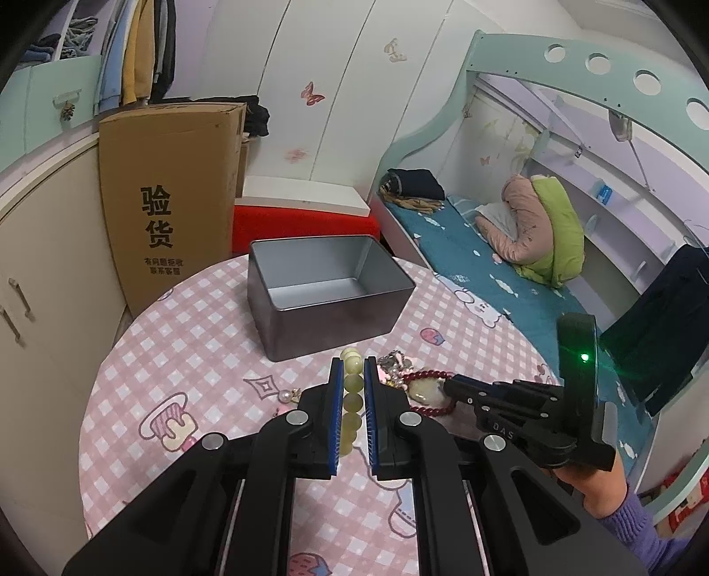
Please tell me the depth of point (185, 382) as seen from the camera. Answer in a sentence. In this image, the depth of point (185, 382) is roughly 0.192 meters.
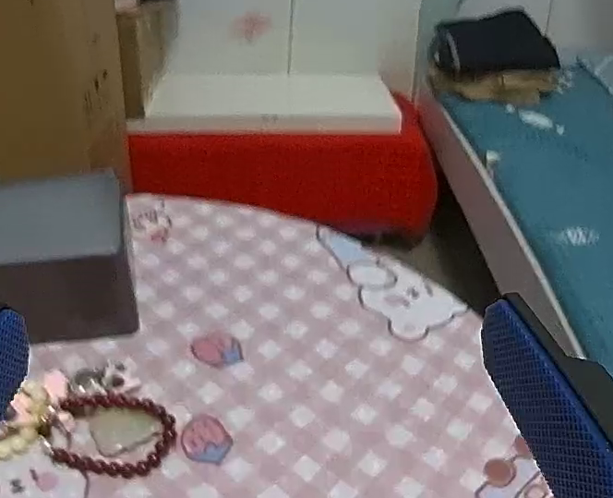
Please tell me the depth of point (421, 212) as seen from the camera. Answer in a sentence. In this image, the depth of point (421, 212) is roughly 1.520 meters.
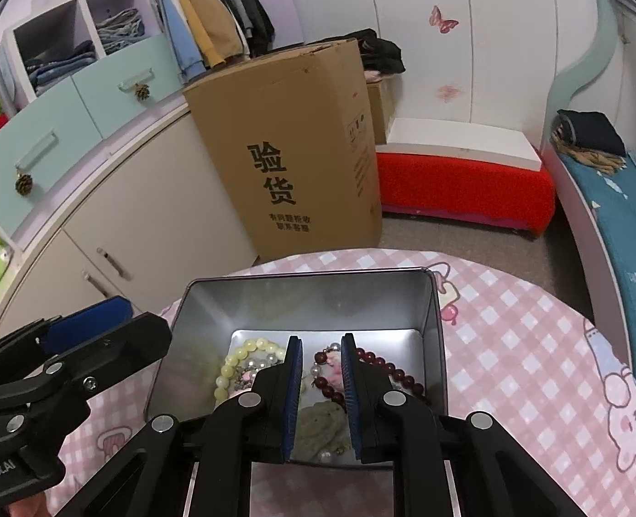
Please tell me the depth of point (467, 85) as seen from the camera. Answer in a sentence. In this image, the depth of point (467, 85) is roughly 0.960 meters.
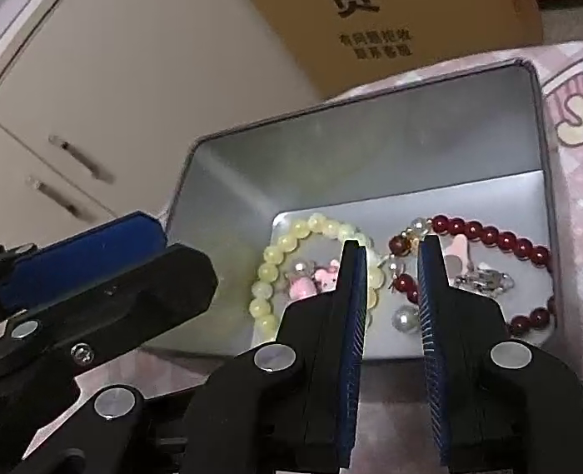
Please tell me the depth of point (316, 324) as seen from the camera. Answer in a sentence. In this image, the depth of point (316, 324) is roughly 0.096 meters.
